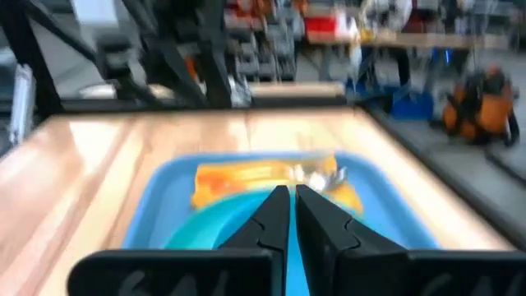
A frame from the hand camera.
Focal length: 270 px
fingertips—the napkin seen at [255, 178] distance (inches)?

12.0

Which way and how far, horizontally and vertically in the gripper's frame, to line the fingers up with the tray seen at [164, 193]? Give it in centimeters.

15.7 left, then 14.0 down

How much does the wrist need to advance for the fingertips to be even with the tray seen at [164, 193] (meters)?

0.244

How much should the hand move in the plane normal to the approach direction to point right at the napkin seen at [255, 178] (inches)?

1.0 left, then 5.1 down

